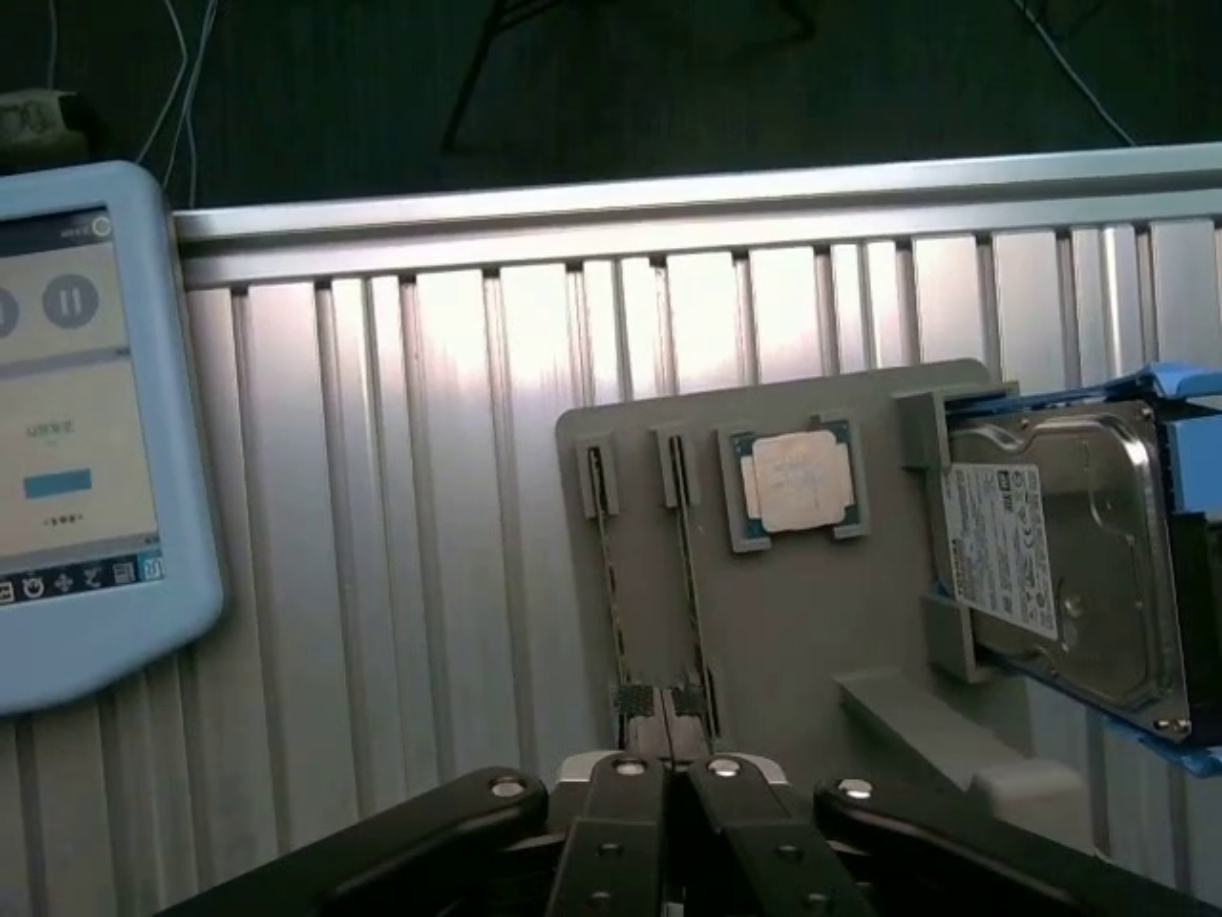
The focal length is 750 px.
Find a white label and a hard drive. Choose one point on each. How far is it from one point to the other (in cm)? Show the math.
White label: pixel (995, 505), depth ≈ 28.9 cm
Hard drive: pixel (1079, 495), depth ≈ 23.8 cm
Difference across the image ≈ 0.6 cm
Depth difference = 28.9 - 23.8 = 5.1 cm
Total distance = sqrt(difference across the image^2 + depth difference^2) = sqrt(0.6^2 + 5.1^2) = 5.1 cm
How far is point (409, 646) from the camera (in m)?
0.36
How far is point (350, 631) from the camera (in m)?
0.36
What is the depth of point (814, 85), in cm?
119.5
